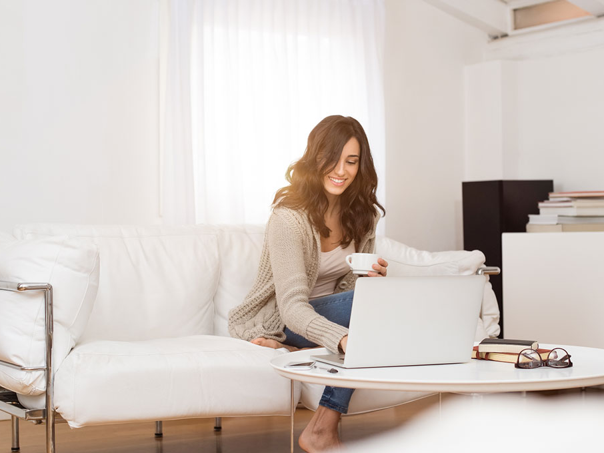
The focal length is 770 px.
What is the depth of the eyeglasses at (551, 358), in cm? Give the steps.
Edges: (514, 363), (572, 363)
True span ≈ 14.0 cm
Span in pixels = 572 − 514 = 58 px
Depth = focal length × true span / span in pixels = 770 × 14.0 / 58 = 185.9 cm
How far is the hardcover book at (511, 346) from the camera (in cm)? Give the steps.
Edges: (477, 345), (538, 347)
True span ≈ 15.6 cm
Span in pixels = √((538 − 477)² + (347 − 345)²) = 61 px
Depth = focal length × true span / span in pixels = 770 × 15.6 / 61 = 196.9 cm
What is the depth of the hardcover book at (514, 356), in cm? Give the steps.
Edges: (471, 353), (547, 357)
True span ≈ 19.2 cm
Span in pixels = √((547 − 471)² + (357 − 353)²) = 76 px
Depth = focal length × true span / span in pixels = 770 × 19.2 / 76 = 194.5 cm
